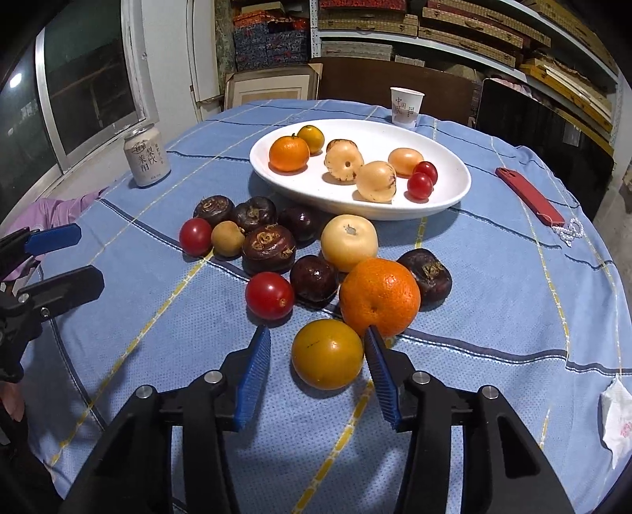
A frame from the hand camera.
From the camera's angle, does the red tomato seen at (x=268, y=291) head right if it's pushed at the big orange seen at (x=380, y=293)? Yes
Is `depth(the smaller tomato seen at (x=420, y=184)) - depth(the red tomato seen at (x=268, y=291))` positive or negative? Positive
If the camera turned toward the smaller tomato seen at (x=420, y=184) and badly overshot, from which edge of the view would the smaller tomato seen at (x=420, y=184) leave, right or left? Left
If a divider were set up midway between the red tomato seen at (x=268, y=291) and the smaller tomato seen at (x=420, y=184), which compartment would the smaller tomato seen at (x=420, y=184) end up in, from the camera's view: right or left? Right
